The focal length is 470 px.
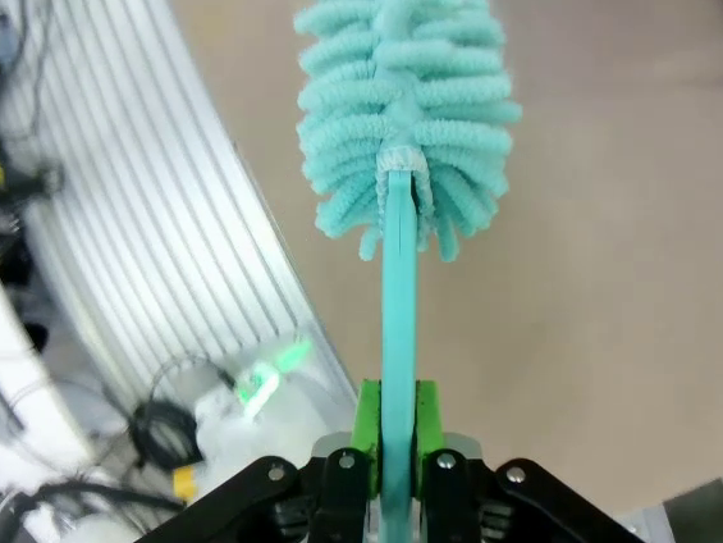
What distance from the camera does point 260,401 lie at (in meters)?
0.498

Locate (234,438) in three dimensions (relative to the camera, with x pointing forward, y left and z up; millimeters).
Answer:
(483, 140, -185)

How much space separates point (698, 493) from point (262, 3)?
1.472m

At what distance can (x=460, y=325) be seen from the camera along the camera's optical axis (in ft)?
1.183

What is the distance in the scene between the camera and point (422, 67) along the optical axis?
0.113m

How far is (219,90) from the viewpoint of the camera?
0.351 metres

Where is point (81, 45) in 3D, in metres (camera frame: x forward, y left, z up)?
(0.455, 0.344, 0.279)

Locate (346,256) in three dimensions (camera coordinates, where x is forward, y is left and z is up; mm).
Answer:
(369, 12, 12)

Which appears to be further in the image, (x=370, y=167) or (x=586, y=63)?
(x=586, y=63)

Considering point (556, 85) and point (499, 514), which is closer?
point (499, 514)

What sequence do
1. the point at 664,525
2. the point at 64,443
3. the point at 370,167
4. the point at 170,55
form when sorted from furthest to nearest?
the point at 664,525 > the point at 64,443 > the point at 170,55 > the point at 370,167

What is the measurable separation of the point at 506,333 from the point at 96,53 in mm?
541

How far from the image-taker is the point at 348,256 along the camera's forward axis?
0.369 metres

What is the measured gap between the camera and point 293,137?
0.348m

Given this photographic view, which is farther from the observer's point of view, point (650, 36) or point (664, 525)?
point (664, 525)

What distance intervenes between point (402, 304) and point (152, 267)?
486 mm

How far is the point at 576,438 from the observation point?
0.361m

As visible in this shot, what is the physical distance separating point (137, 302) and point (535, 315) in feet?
1.530

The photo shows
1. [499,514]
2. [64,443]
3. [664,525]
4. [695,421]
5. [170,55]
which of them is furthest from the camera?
[664,525]

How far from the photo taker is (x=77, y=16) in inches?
17.11

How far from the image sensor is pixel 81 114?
48.9 cm

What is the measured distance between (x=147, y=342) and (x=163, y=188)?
8.15 inches

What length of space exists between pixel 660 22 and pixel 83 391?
0.750 m
